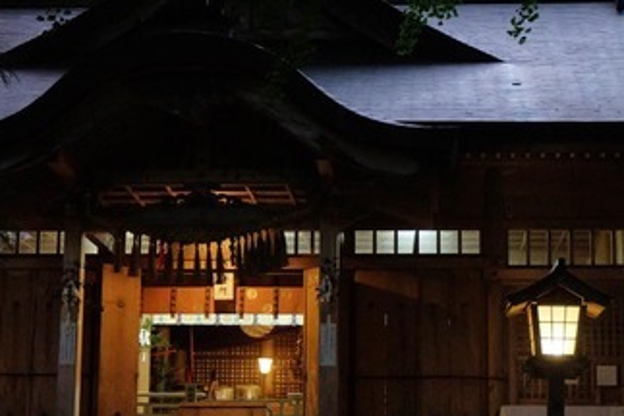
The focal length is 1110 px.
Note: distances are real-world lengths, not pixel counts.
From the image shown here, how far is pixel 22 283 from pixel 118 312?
1316mm

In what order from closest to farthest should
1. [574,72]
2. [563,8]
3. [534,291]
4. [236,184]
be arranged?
[534,291] < [236,184] < [574,72] < [563,8]

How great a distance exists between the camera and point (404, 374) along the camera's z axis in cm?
1427

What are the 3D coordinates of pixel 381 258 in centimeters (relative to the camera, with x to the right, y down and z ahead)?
(92, 66, 1454)

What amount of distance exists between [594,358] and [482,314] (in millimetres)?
1512

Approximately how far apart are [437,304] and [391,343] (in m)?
0.79

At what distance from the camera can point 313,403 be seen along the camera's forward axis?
48.5 feet

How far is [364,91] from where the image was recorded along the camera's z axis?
617 inches

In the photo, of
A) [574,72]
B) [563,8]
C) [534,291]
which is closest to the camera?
[534,291]

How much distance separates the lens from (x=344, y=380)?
14316 mm

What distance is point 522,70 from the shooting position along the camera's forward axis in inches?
645

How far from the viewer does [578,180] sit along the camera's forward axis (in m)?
14.3

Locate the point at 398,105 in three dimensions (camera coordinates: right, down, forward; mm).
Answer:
(1165, -1366, 14834)

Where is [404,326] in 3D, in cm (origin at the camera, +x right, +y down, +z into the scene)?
(121, 153, 1436)

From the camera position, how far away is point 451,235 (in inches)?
577

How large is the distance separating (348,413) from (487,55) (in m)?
5.99

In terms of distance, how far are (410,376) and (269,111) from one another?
4.08 meters

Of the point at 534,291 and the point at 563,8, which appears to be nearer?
the point at 534,291

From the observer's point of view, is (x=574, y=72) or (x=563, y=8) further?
(x=563, y=8)

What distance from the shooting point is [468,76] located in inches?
640

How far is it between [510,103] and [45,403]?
7240 millimetres

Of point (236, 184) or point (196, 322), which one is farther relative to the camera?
point (196, 322)

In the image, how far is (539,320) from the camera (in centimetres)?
1022
